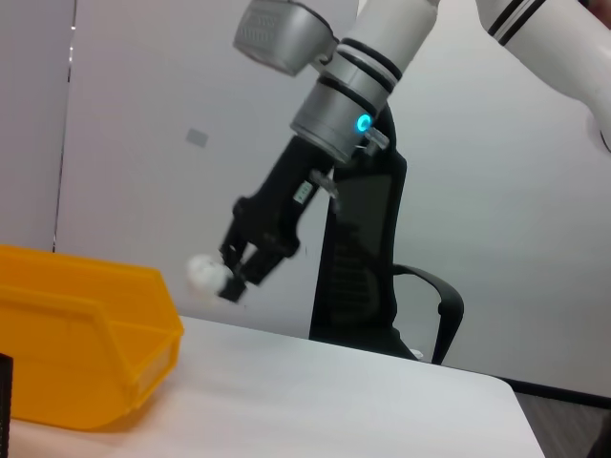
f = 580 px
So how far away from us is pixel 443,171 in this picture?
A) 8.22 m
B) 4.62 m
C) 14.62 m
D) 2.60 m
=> D) 2.60 m
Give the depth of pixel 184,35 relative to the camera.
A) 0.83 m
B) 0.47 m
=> A) 0.83 m
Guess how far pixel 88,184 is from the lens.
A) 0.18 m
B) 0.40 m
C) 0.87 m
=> C) 0.87 m
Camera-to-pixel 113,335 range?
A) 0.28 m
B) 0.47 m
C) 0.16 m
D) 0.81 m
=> B) 0.47 m
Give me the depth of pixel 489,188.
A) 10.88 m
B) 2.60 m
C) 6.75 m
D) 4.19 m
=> B) 2.60 m
